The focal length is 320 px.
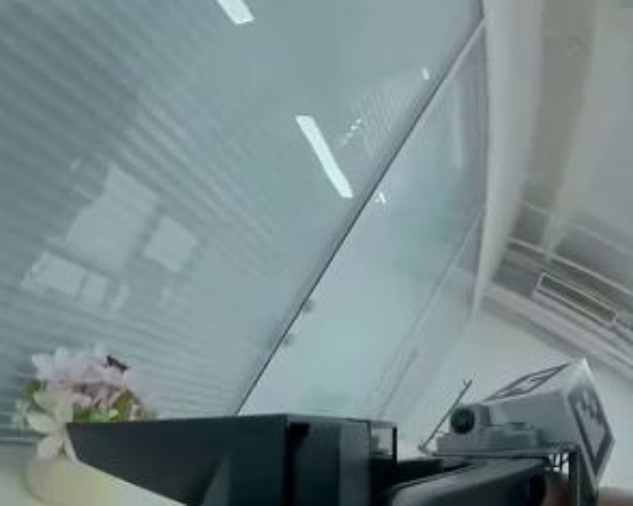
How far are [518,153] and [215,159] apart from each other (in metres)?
2.142

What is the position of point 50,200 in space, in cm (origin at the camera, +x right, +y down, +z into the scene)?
(-30.4, -8.1, 32.3)

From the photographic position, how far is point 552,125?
6.677 feet

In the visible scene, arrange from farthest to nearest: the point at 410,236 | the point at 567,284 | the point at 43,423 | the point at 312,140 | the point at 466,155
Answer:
1. the point at 567,284
2. the point at 466,155
3. the point at 410,236
4. the point at 312,140
5. the point at 43,423

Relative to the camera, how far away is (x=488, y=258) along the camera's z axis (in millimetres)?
2491

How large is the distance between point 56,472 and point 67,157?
370 millimetres

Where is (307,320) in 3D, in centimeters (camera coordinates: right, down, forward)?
(-2.0, 16.2, 77.4)

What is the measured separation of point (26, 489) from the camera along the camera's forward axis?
0.229 metres

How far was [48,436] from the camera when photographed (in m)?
0.221

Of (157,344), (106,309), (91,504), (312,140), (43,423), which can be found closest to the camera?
(43,423)

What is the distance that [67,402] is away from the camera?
24.3 cm

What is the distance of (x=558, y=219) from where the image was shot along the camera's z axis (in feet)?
8.196

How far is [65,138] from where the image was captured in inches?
12.65

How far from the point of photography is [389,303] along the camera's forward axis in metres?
1.183

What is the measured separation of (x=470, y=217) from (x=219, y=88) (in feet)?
5.076

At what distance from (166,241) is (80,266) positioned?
130mm

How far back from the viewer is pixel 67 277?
1.170 feet

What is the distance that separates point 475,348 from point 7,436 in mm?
3185

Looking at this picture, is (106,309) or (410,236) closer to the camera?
(106,309)

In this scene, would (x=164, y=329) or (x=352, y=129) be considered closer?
(x=164, y=329)

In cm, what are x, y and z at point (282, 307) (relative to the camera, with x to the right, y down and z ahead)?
(-7.6, 12.0, 71.6)

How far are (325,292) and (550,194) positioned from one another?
2511mm

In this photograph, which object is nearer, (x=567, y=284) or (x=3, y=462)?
(x=3, y=462)
